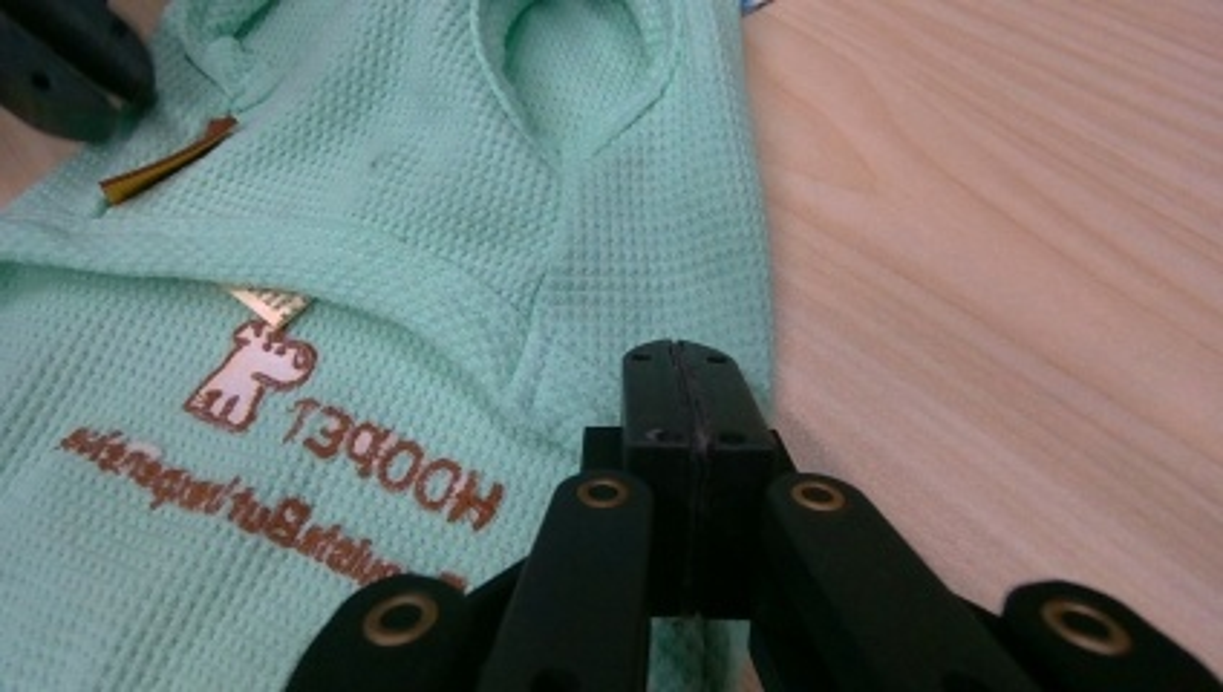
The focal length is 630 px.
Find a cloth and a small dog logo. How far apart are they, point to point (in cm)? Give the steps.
Cloth: at (477, 180), depth: about 13.4 cm
Small dog logo: at (269, 361), depth: about 13.0 cm
Difference across the image: about 5.7 cm
Depth difference = 13.4 - 13.0 = 0.4 cm
Straight-line distance = sqrt(difference across the image^2 + depth difference^2) = sqrt(5.7^2 + 0.4^2) = 5.7 cm
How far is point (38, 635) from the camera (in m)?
0.111
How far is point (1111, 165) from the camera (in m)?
0.133
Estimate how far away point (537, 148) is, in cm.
13.7
